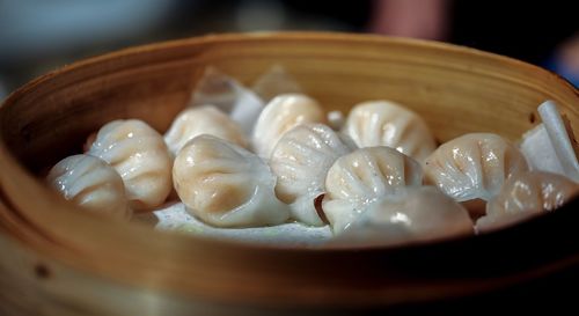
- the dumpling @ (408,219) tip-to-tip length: 0.055 m
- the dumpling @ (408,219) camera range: 0.457 m
